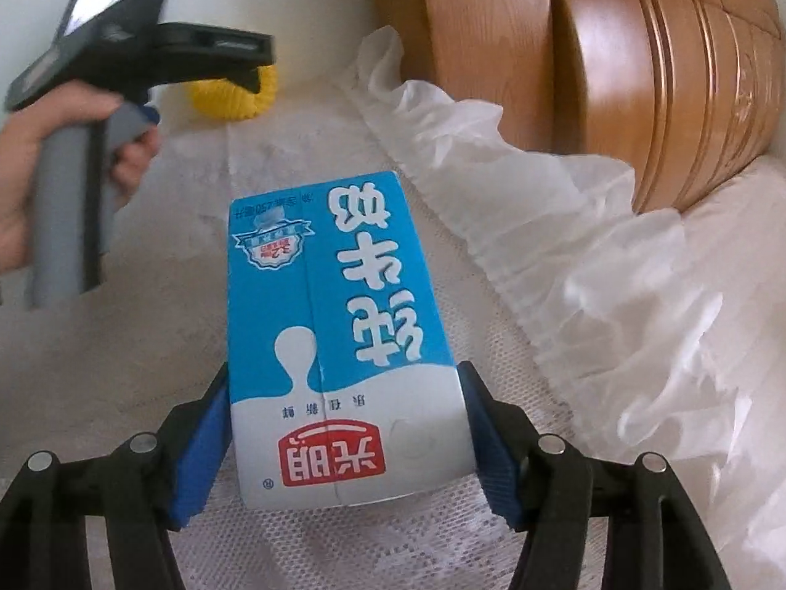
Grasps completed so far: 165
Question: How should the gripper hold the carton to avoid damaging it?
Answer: Grip it gently by its sides so that the cardboard isn't crushed.

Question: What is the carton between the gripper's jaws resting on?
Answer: A pale textured cloth

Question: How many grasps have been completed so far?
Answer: 165 grasps

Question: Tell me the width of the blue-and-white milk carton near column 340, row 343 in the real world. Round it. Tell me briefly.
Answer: Looks like 6 cm.

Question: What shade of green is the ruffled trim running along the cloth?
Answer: The ruffled trim isn't green; it is white.

